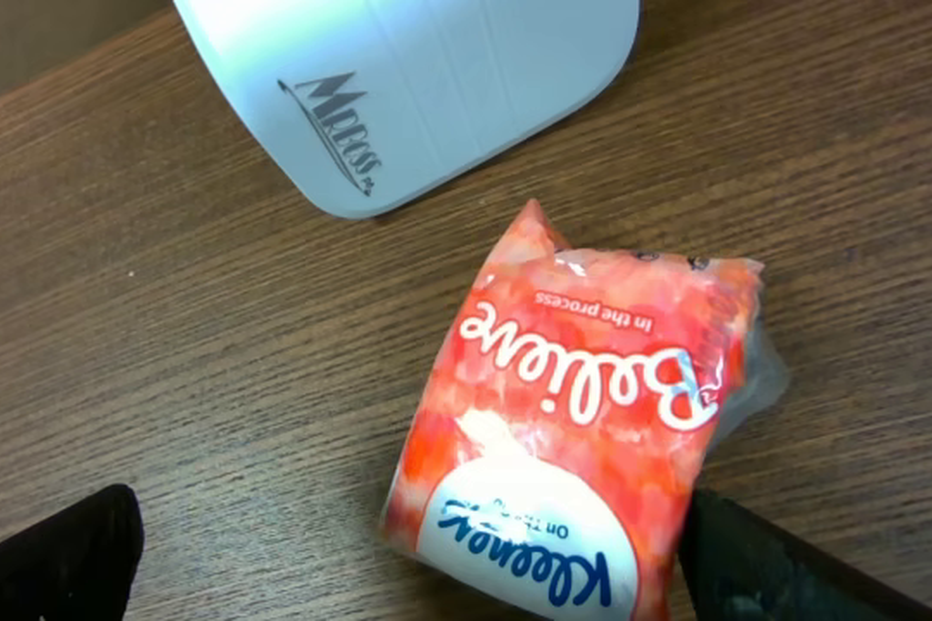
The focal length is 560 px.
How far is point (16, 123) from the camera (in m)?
0.218
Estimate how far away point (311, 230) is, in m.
0.164
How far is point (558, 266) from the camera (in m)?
0.100
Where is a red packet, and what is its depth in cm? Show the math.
Pixel: (591, 370)
Endpoints: (434, 367), (703, 456)
Size in the image = sqrt((703 - 434)**2 + (456 - 367)**2) = 283 px
True size ~ 4.5 cm
Distance from the camera = focal length * true size / size in the image = 560 * 4.5 / 283 = 8.9 cm
